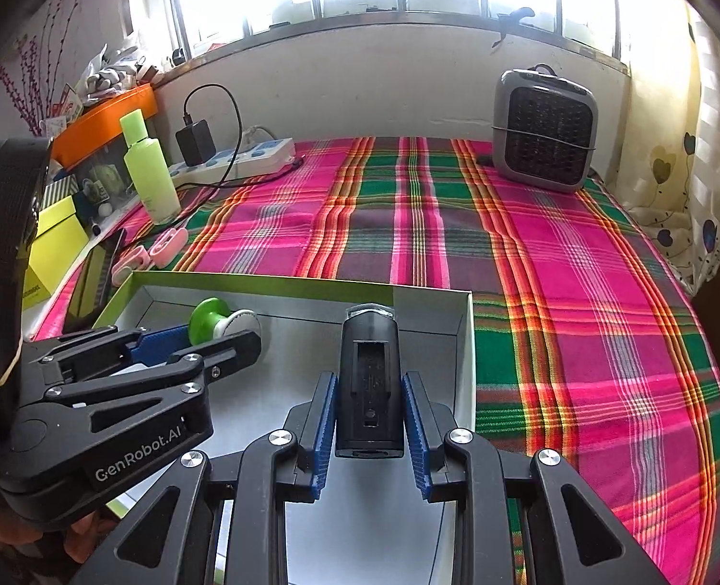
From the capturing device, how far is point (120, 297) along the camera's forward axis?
0.558ft

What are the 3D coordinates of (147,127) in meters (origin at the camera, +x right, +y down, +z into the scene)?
(-0.441, -0.347, 0.418)

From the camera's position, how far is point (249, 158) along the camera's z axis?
1.113 feet

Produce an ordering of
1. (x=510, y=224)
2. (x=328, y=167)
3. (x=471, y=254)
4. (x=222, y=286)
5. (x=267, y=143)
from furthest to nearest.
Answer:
(x=267, y=143)
(x=328, y=167)
(x=510, y=224)
(x=471, y=254)
(x=222, y=286)

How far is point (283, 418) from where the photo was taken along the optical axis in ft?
0.436

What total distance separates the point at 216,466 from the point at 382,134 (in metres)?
0.533

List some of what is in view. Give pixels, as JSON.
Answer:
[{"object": "shallow box", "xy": [464, 331]}]

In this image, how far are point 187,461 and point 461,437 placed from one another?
7.8 centimetres

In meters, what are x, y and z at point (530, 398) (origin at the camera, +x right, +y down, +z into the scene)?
(0.087, 0.053, 0.124)

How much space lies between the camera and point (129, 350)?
0.371 ft

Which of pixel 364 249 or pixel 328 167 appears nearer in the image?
pixel 364 249

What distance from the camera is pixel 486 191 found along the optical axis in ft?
0.880

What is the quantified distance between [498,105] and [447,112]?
0.222 metres

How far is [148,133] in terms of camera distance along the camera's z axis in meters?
0.429

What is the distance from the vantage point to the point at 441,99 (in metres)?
0.411

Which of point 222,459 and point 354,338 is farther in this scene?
point 354,338

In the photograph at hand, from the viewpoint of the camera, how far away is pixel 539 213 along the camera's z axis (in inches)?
9.36

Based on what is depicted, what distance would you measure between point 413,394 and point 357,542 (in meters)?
0.071
